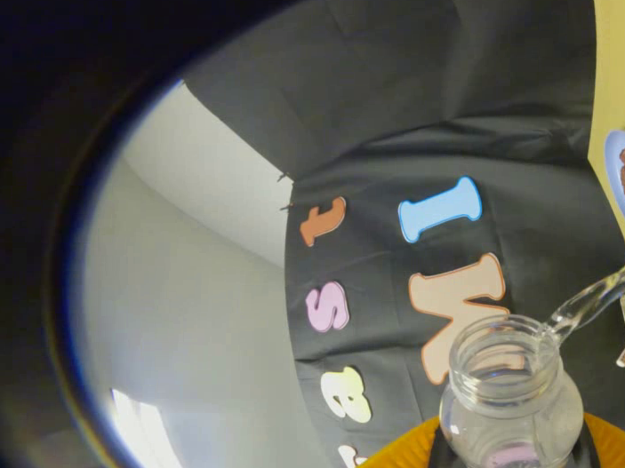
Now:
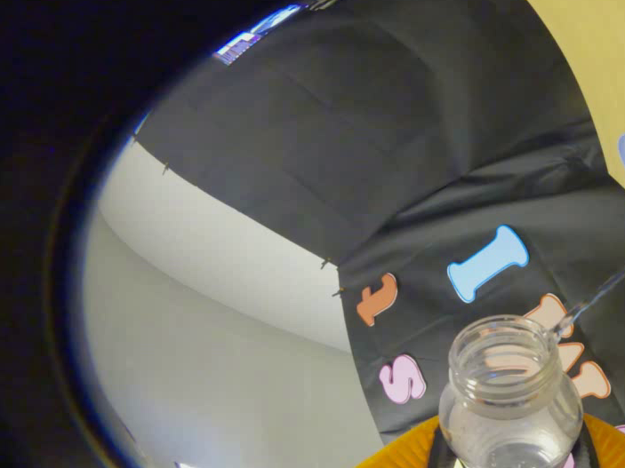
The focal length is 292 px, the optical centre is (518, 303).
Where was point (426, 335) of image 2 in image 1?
[360, 266]
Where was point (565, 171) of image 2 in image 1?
[546, 143]
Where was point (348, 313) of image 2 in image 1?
[291, 229]
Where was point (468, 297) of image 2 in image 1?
[411, 237]
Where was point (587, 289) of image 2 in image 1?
[527, 258]
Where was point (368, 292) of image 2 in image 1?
[315, 212]
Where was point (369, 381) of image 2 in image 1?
[294, 303]
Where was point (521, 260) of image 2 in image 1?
[473, 214]
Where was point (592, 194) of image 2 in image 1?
[563, 172]
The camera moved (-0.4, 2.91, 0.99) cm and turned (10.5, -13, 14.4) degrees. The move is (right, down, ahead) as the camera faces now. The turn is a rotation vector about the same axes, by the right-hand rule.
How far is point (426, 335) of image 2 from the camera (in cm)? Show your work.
In image 1: (360, 266)
Lens distortion: too large to triangulate
Estimated depth: about 104.5 cm
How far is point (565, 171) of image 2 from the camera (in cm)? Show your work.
In image 1: (546, 143)
Lens distortion: too large to triangulate
Estimated depth: about 89.2 cm
